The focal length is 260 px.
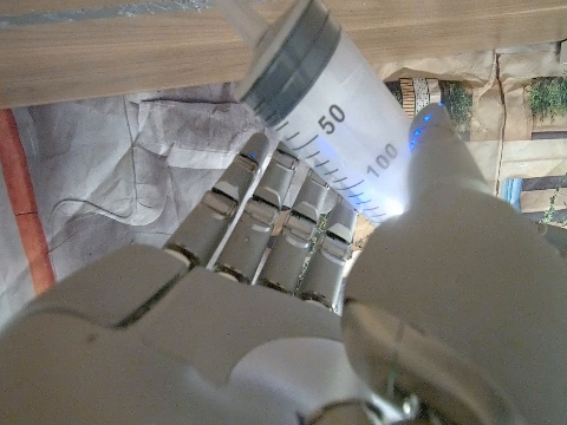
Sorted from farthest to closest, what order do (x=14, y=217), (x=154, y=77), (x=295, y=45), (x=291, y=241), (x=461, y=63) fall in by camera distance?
1. (x=461, y=63)
2. (x=14, y=217)
3. (x=154, y=77)
4. (x=291, y=241)
5. (x=295, y=45)

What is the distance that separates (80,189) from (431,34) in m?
0.667

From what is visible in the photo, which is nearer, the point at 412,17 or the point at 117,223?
the point at 412,17

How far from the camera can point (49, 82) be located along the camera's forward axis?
38.4 cm

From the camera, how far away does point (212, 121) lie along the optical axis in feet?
1.710

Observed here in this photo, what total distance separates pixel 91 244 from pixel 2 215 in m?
0.149

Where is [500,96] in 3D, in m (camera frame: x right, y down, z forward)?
(0.475, -0.235, 0.571)

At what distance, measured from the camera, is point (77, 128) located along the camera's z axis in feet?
1.625

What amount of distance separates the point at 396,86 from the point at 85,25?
513mm

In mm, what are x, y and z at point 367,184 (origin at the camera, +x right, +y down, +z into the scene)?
(37, -11, 114)

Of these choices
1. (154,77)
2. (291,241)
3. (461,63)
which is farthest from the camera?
(461,63)

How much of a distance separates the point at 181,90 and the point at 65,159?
24.4 centimetres

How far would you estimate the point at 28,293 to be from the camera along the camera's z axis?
1.704 ft

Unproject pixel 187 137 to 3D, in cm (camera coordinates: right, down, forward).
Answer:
(-18.4, -13.2, 51.7)

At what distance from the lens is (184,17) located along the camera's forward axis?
0.277 meters

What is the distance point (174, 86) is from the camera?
19.12 inches

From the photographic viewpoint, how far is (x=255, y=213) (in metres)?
0.120

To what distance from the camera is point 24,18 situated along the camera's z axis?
0.795 ft

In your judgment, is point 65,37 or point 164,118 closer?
point 65,37

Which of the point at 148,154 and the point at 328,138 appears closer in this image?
the point at 328,138

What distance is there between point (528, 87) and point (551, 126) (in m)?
0.104

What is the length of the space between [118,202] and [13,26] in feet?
1.016

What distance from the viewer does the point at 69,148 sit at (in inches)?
19.71
